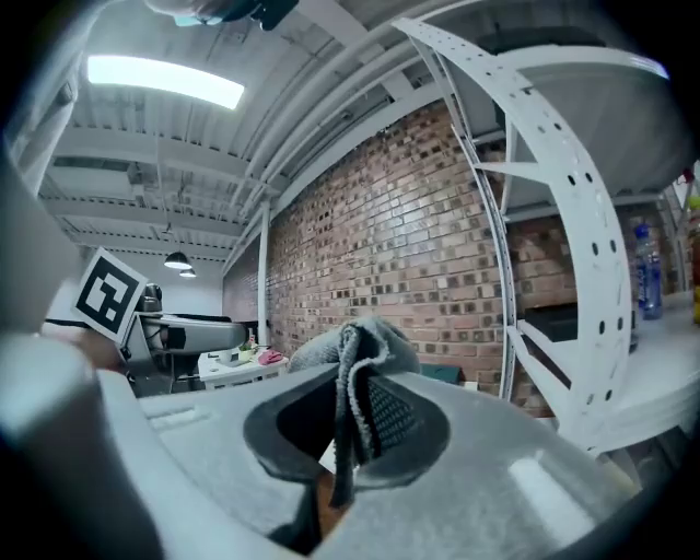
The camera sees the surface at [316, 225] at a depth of one thousand three hundred ninety-one millimetres.
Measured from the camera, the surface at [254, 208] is two thousand five hundred eight millimetres away.
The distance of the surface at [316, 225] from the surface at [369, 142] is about eight hundred four millimetres.
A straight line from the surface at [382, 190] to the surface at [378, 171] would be one hundred seventy-one millimetres long.
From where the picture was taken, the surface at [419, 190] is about seven hundred eighty-eight millimetres away.
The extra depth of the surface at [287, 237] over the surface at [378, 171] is eight hundred nine millimetres.
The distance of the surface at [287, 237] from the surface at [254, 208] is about one thousand four hundred twenty-seven millimetres.
